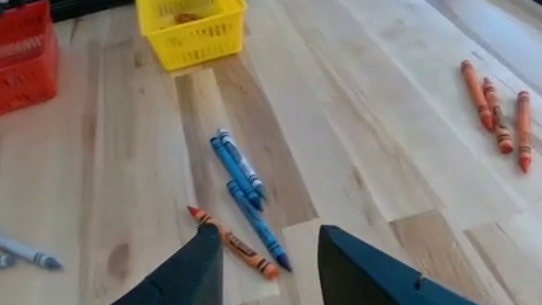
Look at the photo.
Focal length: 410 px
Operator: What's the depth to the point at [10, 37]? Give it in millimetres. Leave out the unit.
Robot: 518
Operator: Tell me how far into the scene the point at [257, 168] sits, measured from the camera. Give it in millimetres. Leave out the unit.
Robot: 351
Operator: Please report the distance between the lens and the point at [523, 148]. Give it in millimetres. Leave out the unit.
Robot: 331
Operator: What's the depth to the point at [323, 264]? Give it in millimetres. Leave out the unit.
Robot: 99
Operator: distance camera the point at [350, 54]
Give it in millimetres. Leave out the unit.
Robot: 453
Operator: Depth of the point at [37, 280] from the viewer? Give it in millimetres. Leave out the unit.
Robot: 291
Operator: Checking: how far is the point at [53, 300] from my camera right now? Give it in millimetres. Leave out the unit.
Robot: 278
